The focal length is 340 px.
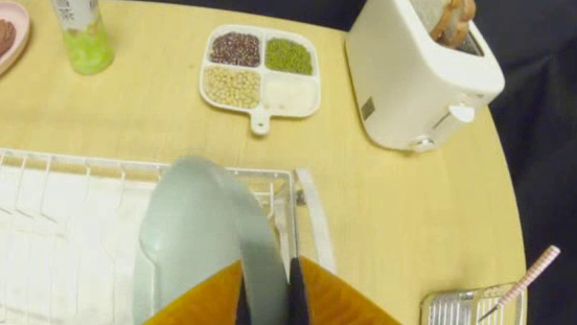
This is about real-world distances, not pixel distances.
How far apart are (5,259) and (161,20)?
48.1 cm

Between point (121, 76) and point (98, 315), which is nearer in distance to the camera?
point (98, 315)

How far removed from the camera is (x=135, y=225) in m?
0.33

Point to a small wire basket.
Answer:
(470,322)

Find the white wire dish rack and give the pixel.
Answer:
[16, 249]

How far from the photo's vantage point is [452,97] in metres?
0.35

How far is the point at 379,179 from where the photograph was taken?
1.533ft

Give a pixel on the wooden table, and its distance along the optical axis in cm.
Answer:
(400, 207), 45.4 cm

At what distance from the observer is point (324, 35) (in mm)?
587

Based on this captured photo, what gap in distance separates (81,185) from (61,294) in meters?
0.15

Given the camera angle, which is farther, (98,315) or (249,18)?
(249,18)

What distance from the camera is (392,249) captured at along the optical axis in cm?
42.0

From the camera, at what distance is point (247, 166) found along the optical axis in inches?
16.32

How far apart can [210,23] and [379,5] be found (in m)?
0.28

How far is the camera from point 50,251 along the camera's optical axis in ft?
0.93

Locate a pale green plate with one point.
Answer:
(202, 233)

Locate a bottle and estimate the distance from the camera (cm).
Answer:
(76, 5), 27.8 cm

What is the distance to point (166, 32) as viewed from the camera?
483 millimetres

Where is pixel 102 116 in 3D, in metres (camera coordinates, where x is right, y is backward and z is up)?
(-0.237, -0.381, 0.063)

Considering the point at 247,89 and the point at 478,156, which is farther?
the point at 478,156

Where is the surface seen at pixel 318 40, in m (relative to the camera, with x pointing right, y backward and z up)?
(0.056, -0.576, 0.254)

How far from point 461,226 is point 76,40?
612 mm

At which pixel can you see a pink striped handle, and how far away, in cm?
[531,274], 25.6 cm
